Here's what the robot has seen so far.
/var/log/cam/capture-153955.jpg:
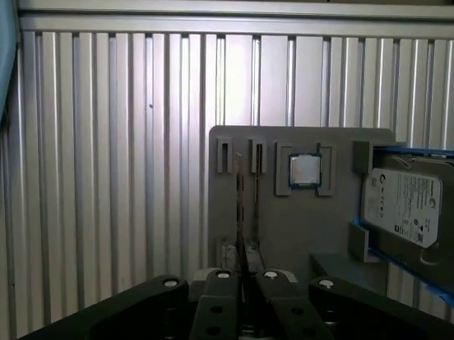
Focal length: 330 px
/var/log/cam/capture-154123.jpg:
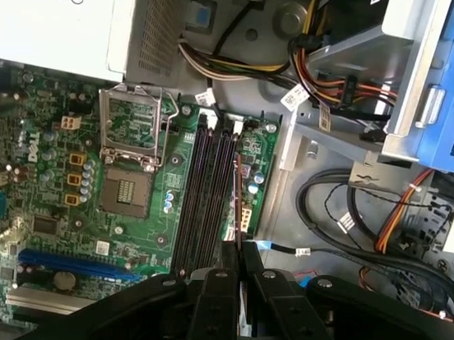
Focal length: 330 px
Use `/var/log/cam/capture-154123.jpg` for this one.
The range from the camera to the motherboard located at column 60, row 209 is 0.28 m.
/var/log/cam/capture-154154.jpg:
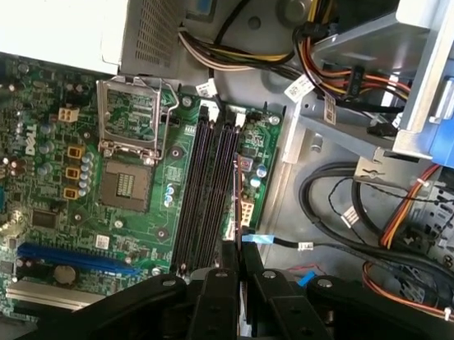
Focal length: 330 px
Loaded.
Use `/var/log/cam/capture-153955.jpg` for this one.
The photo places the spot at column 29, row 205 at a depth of 0.36 m.
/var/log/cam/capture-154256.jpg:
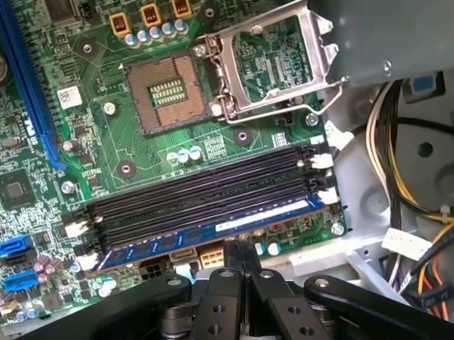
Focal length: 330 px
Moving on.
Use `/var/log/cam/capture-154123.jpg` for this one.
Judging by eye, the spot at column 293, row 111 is 0.28 m from the camera.
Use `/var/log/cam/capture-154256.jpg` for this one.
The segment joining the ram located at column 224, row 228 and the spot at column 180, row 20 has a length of 0.12 m.
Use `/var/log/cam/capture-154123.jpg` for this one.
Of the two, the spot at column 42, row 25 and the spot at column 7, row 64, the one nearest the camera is the spot at column 42, row 25.
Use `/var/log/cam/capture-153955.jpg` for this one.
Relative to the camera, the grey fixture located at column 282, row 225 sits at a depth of 0.37 m.
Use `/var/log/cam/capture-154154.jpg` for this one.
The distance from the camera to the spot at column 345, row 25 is 0.16 m.
